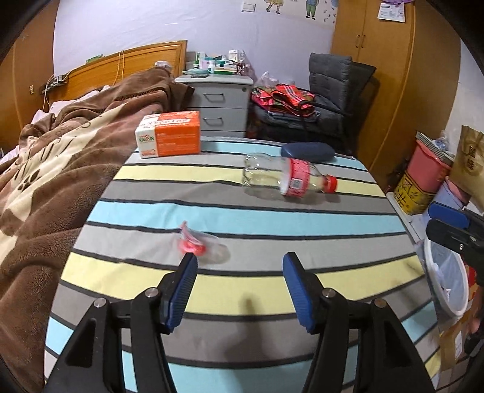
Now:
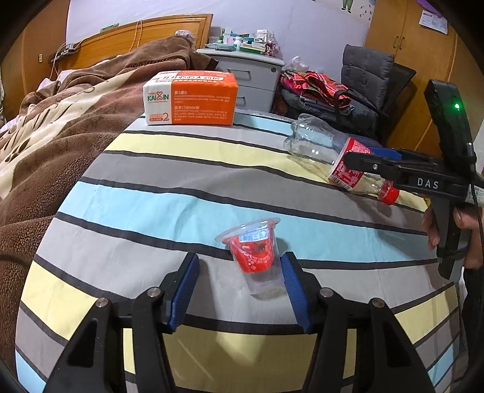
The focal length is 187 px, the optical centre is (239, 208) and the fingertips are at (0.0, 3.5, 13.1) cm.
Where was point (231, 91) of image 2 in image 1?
[196, 129]
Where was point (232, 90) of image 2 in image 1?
[196, 128]
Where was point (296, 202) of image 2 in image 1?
[240, 200]
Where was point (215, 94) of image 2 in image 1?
[185, 133]
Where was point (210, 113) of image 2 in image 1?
[184, 146]
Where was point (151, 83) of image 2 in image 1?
[140, 129]
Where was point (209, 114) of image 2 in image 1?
[182, 147]
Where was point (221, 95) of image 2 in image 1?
[189, 133]
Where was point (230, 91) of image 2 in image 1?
[195, 129]
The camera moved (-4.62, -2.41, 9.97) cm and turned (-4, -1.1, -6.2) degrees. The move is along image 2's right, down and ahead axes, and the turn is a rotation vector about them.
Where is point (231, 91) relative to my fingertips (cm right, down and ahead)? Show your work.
Same point in image 1: (196, 129)
Lens distortion: too large to triangulate
Estimated depth ≈ 20.6 cm
Right of the camera ≈ -0.9 cm
Down from the camera ≈ -15.1 cm
Offset = (right, down, depth) - fingertips = (-0.9, -15.1, 20.6) - (0.0, 3.5, 13.1) = (-0.9, -18.6, 7.5) cm
Between the fingers? no
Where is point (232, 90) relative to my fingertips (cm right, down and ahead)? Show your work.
Same point in image 1: (196, 128)
Lens distortion: too large to triangulate
Estimated depth ≈ 20.5 cm
Right of the camera ≈ -0.9 cm
Down from the camera ≈ -15.2 cm
Offset = (right, down, depth) - fingertips = (-0.9, -15.2, 20.5) - (0.0, 3.5, 13.1) = (-0.9, -18.7, 7.4) cm
Between the fingers? no
